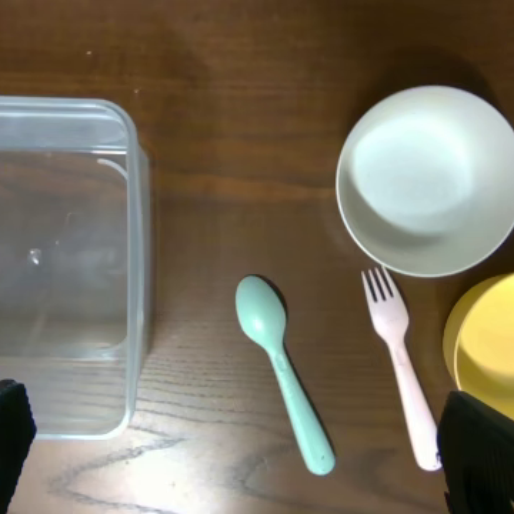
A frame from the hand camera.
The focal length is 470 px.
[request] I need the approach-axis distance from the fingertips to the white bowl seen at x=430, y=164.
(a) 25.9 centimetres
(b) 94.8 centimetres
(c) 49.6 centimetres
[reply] (a)
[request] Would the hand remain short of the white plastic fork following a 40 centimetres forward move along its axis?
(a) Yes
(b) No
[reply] (b)
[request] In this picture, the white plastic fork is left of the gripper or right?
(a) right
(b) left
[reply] (a)
